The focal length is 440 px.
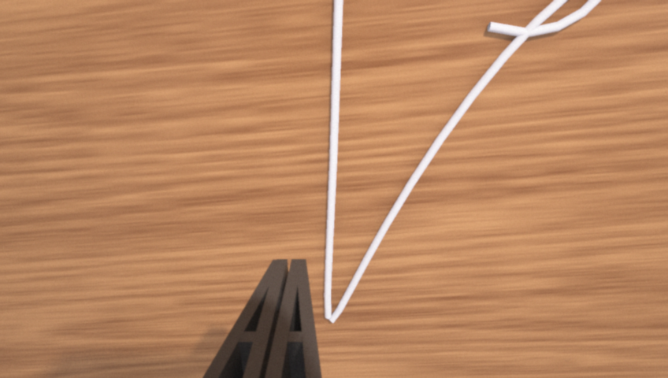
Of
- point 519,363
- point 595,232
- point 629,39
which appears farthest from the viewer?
point 519,363

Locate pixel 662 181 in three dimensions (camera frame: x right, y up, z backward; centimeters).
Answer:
(13.6, 0.3, -18.0)

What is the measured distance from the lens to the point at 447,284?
206mm

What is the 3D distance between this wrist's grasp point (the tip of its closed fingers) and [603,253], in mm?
160

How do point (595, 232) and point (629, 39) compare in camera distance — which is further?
point (595, 232)

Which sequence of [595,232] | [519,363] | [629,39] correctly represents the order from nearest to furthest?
[629,39], [595,232], [519,363]

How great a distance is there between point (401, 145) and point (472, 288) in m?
0.08

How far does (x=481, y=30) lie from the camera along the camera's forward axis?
0.517 feet

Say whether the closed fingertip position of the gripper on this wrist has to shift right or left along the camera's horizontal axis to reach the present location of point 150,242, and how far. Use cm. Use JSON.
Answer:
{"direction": "left", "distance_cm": 7.5}

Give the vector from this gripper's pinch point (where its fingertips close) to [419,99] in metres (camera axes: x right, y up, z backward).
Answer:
(0.043, 0.058, -0.066)

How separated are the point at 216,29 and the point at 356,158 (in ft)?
0.24

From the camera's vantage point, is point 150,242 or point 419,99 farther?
point 150,242

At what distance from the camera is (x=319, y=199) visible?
190 millimetres

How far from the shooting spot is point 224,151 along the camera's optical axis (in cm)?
18.2

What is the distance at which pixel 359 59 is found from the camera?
0.537 feet

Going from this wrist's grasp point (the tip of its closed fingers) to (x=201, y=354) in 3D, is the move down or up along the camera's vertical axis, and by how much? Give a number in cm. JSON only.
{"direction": "down", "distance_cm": 6.5}

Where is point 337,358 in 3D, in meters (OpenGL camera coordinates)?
(0.002, -0.089, -0.230)

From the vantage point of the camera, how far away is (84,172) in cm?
18.9

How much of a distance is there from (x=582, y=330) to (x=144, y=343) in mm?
223

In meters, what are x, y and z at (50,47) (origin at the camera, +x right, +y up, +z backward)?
(-0.108, 0.054, -0.166)

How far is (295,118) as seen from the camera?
175 millimetres

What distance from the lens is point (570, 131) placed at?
0.17 metres

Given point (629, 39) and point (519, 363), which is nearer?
point (629, 39)

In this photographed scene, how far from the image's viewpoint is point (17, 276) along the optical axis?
21.5cm

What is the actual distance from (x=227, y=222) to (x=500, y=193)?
120 mm

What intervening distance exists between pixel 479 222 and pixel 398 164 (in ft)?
0.15

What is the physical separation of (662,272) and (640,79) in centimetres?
9.4
